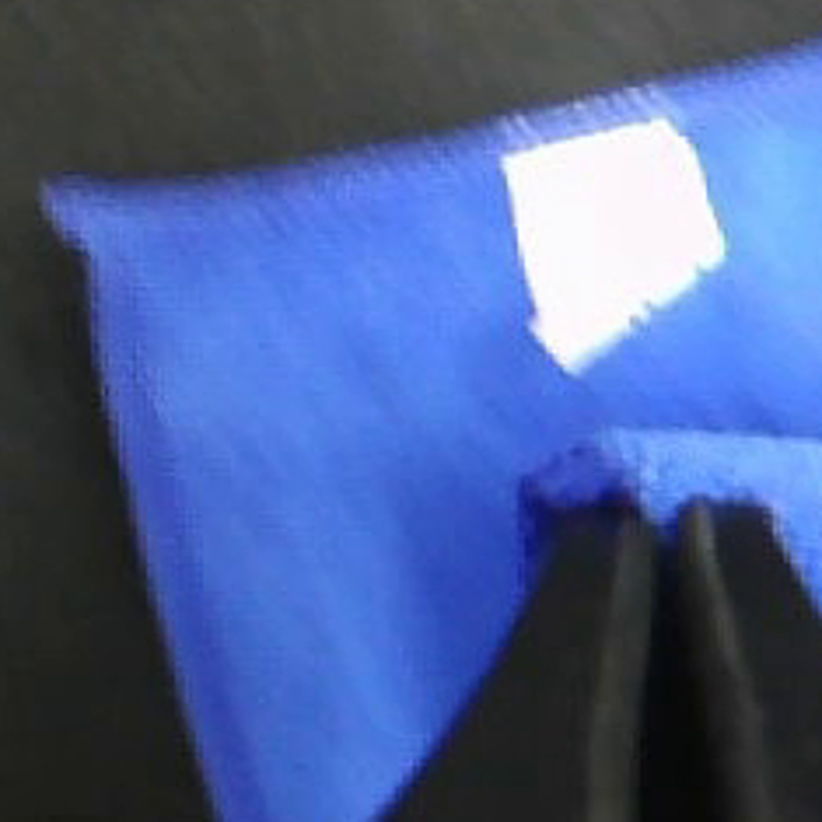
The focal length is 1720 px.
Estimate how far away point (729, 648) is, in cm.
9.5
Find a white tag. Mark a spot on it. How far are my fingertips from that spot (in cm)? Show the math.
Where the fingertips would meet: pixel (643, 632), depth ≈ 12.1 cm
White tag: pixel (610, 232), depth ≈ 23.8 cm
Forward = object depth − fingertip depth = 23.8 − 12.1 = 11.7 cm
Right of the fingertips ≈ -0.5 cm
Down from the fingertips ≈ -2.4 cm
Total distance = √(forward² + right² + down²) = √(11.7² + (-0.5)² + (-2.4)²) = 12.0 cm
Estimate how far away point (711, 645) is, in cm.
9.6
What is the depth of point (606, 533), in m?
0.110
